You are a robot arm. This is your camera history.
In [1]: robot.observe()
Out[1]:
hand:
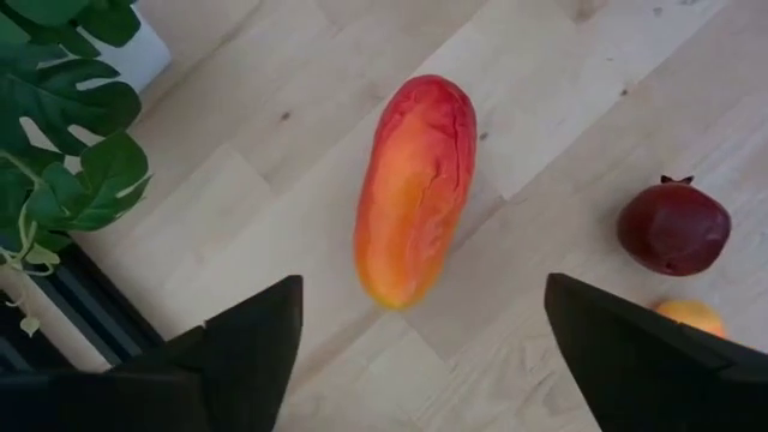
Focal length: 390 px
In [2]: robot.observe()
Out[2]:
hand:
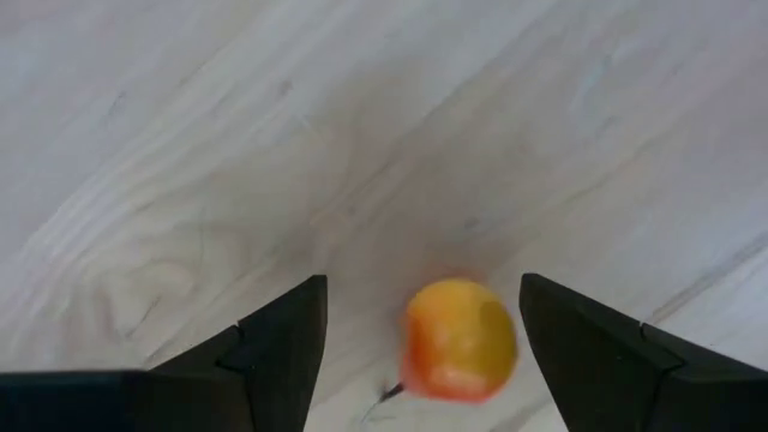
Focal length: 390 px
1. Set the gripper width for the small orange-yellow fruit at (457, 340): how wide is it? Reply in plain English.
Approximately 2.9 cm.
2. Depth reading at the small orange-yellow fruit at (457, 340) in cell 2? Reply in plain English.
I'd estimate 9.6 cm.
